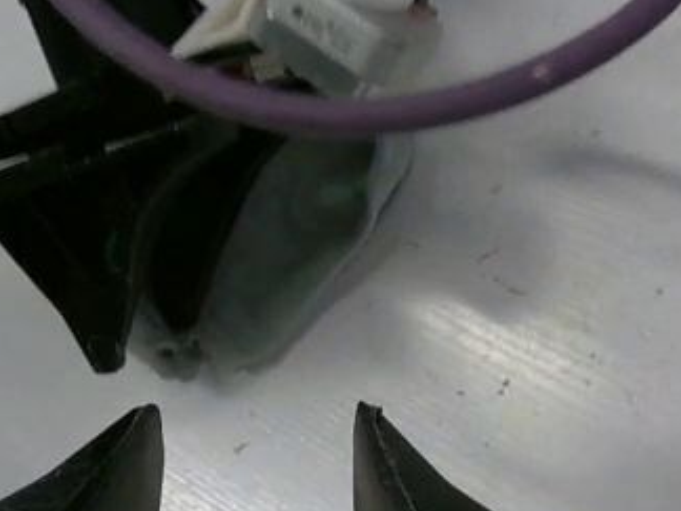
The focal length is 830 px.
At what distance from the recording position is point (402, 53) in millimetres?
224

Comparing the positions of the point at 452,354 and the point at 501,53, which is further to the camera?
the point at 501,53

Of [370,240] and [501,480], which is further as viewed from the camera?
[370,240]

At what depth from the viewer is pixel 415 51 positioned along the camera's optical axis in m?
0.232

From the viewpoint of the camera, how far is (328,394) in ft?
1.071

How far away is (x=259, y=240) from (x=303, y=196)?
2.7 centimetres

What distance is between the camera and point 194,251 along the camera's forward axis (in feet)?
1.088

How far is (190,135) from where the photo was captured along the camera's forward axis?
0.809 ft

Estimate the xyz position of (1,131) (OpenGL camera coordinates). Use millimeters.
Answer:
(-114, 41, -273)

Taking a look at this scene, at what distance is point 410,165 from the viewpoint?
0.347 metres

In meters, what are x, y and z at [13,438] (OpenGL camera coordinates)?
(-0.154, -0.086, -0.374)

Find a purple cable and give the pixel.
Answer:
(448, 97)

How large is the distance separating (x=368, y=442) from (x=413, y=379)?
0.641 ft

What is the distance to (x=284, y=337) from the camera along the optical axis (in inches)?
13.44

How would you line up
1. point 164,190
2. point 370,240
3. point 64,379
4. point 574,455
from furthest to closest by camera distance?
point 64,379
point 370,240
point 574,455
point 164,190

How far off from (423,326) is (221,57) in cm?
13.2

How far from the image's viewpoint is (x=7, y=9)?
1.561ft

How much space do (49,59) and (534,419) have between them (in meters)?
0.209
